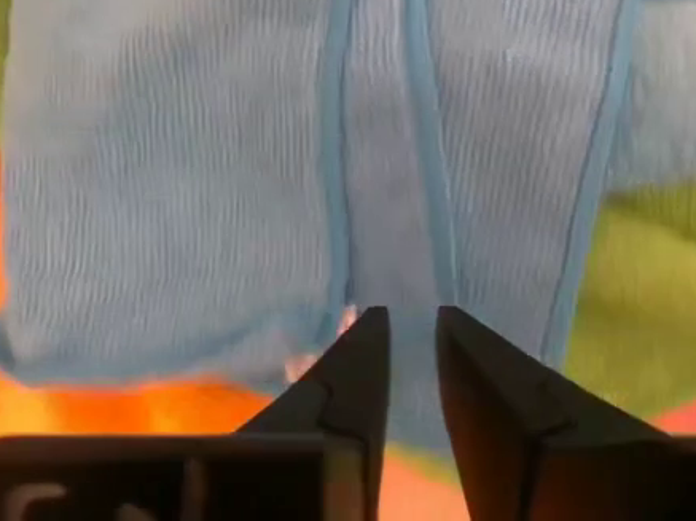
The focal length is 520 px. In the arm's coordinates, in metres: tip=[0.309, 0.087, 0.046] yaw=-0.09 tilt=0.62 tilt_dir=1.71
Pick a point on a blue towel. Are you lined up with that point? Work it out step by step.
Blue towel: at (398, 266)
Where the gripper would land if lowered straight down: (420, 328)
Gap right in the picture ~ -0.004 m
Gap up in the picture ~ 0.014 m
Picture right, in the arm's axes = (cos(yaw), sin(yaw)) = (cos(-0.09), sin(-0.09)) = (0.996, -0.090)
Picture up, in the arm's axes = (-sin(yaw), cos(yaw)) = (0.090, 0.996)
Move = gap right * picture right + gap up * picture up = -0.004 * (0.996, -0.090) + 0.014 * (0.090, 0.996) = (-0.003, 0.014) m
Goal = tip + move = (0.309, 0.087) + (-0.003, 0.014) = (0.306, 0.101) m
Length of the move = sqrt((-0.003)**2 + 0.014**2) = 0.014 m
Lined up (within 0.02 m)? 0.014 < 0.02, so yes
